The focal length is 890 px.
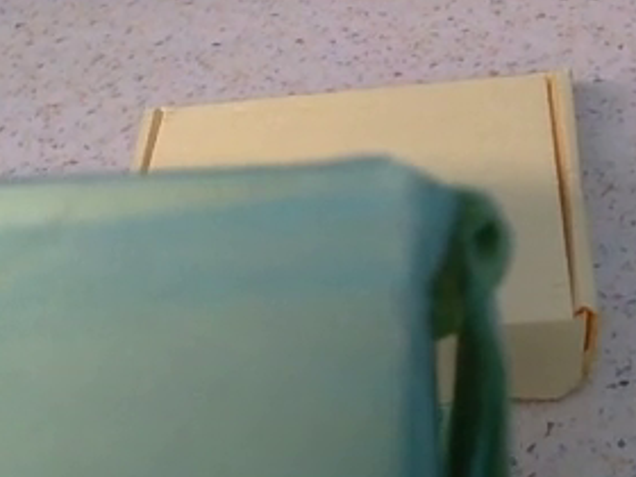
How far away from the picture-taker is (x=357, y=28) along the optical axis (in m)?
0.401

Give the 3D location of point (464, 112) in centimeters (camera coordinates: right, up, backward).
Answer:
(5.0, 4.3, -29.7)

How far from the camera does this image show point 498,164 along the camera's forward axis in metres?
0.280

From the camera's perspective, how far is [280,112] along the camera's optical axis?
31.6 cm

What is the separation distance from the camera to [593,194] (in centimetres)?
31.7

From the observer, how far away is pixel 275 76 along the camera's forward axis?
1.289ft

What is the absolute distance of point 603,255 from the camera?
0.988 ft

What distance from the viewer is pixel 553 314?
24.4cm

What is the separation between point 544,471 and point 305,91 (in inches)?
7.62

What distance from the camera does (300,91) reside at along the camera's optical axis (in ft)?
1.259

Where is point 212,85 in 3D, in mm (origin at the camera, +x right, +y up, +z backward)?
(-46, 68, -397)

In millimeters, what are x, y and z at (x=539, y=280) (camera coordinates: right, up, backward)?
(64, -12, -251)

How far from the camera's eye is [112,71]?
419 millimetres
